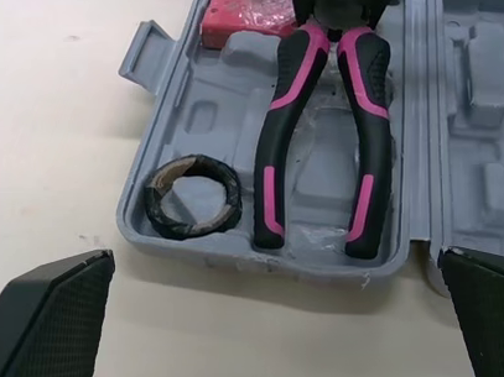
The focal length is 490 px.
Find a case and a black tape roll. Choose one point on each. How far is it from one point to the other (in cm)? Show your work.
Case: pixel (487, 176), depth ≈ 21.5 cm
Black tape roll: pixel (196, 166), depth ≈ 22.5 cm
Offset across the image ≈ 13.0 cm
Depth offset = 22.5 - 21.5 = 1.0 cm
Distance = √(offset across the image² + depth offset²) = √(13.0² + 1.0²) = 13.0 cm
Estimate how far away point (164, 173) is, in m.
0.22
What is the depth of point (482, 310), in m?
0.09
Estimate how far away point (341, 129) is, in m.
0.24
